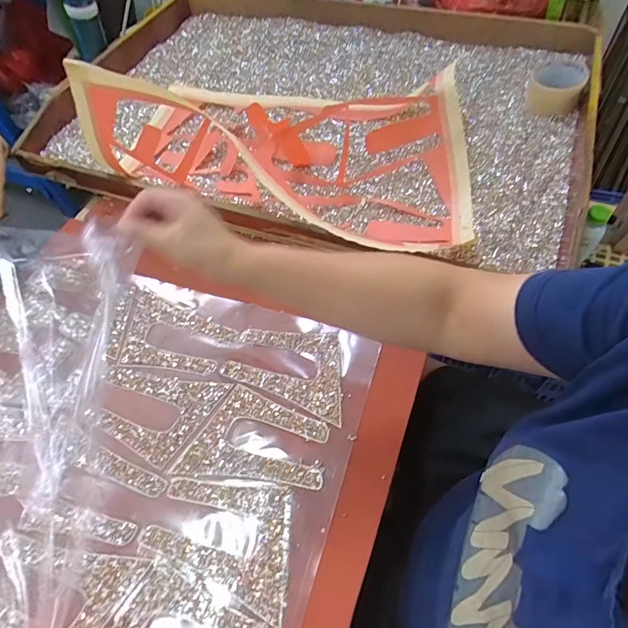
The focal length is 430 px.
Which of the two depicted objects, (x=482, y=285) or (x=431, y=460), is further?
(x=431, y=460)

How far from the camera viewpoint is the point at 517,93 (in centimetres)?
75.1

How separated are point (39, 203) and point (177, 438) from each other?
1.614m

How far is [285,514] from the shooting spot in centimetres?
44.3

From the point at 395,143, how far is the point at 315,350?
0.392 meters

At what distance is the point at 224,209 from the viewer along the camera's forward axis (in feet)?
2.093

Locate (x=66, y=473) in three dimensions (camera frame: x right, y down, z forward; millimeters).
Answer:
(-274, 176, 477)

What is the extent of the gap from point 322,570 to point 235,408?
193 millimetres

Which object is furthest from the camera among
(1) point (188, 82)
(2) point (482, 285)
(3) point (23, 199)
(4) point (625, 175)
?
(3) point (23, 199)

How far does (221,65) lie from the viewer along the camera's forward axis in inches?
36.48

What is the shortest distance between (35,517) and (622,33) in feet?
4.981

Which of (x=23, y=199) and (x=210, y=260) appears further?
(x=23, y=199)

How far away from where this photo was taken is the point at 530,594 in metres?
0.243

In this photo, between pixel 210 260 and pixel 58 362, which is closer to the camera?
pixel 210 260

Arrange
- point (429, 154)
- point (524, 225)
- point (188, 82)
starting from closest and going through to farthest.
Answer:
point (524, 225), point (429, 154), point (188, 82)

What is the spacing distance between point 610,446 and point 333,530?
277mm

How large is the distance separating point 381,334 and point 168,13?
3.260ft

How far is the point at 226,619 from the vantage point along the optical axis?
397 millimetres

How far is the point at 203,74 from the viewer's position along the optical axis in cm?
90.0

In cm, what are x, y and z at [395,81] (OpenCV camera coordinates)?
(15.8, -45.1, 83.5)

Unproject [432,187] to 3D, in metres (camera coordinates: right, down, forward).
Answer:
(0.183, -0.196, 0.665)

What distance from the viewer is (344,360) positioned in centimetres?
52.4

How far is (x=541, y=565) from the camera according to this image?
24.7cm
